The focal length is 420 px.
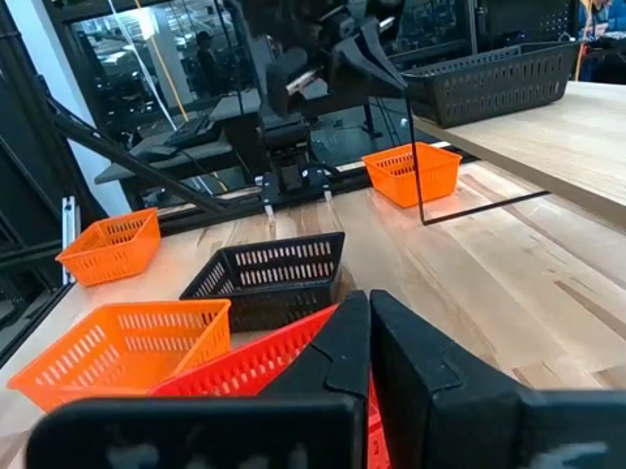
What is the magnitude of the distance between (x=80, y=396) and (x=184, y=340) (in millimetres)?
97

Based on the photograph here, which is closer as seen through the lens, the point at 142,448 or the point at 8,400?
the point at 142,448

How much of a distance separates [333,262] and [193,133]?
3.078 feet

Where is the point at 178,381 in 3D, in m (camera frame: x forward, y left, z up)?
(0.291, 0.092, -0.100)

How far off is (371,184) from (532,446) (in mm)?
776

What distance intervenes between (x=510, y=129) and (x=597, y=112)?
0.253 feet

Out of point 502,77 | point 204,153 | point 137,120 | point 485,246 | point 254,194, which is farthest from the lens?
point 137,120

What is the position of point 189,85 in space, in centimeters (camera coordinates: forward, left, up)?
(331.6, 95.2, 115.6)

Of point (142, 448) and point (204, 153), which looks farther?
point (204, 153)

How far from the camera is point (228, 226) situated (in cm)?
77.1

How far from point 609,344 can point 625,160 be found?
0.492 ft

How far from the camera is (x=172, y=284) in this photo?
596 mm

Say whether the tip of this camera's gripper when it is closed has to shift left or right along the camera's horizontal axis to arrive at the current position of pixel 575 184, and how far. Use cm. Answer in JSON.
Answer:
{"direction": "right", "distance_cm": 13.5}

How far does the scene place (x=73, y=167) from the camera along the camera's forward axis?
72.1cm

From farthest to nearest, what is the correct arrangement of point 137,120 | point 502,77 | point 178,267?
point 137,120
point 178,267
point 502,77

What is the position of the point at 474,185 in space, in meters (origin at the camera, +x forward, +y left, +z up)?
(0.676, -0.260, 0.079)

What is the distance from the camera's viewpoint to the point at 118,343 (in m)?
0.446

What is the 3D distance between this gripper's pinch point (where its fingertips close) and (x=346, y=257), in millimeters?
444

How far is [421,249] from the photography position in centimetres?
52.3

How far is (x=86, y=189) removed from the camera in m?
0.750

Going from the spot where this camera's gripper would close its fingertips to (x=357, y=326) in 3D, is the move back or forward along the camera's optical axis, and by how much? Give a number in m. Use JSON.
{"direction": "back", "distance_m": 0.027}

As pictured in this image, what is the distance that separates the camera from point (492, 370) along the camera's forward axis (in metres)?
0.064

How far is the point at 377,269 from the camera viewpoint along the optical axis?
503 millimetres

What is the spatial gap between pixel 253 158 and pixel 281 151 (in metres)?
0.436

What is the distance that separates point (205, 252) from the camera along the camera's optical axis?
676 mm

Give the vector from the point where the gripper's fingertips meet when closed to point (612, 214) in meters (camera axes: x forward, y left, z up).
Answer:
(0.099, -0.137, 0.029)

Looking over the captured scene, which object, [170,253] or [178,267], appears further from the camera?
[170,253]
